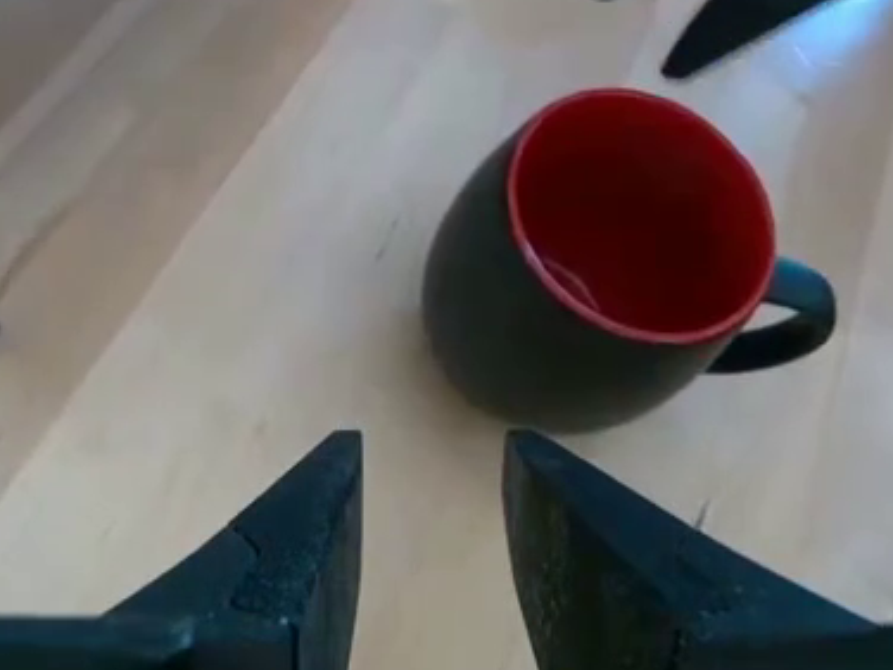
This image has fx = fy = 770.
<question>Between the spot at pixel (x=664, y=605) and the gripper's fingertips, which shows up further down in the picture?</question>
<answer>the spot at pixel (x=664, y=605)</answer>
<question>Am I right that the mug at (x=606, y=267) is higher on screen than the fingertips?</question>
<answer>yes</answer>
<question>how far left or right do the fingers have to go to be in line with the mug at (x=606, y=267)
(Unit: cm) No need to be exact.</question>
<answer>9 cm to the right</answer>
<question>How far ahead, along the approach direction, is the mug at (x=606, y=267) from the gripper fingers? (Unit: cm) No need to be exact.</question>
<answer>19 cm</answer>
